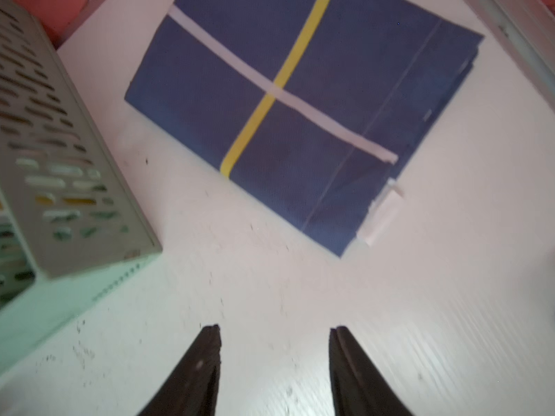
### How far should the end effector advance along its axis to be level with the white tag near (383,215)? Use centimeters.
9.6 cm in the pointing direction.

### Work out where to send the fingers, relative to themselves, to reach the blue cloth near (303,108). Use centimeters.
To get to the blue cloth near (303,108): 1.5 cm right, 7.2 cm up and 13.1 cm forward.

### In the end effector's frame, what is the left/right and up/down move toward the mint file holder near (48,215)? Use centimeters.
Shift it 13.8 cm left and 2.3 cm up.

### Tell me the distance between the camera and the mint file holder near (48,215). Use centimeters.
Estimated at 13.7 cm.

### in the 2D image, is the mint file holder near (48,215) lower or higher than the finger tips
The mint file holder near (48,215) is higher in the 2D image.

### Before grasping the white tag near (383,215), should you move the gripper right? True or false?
True

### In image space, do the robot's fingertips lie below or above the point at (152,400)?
The robot's fingertips appear above the point at (152,400) in the 2D image.

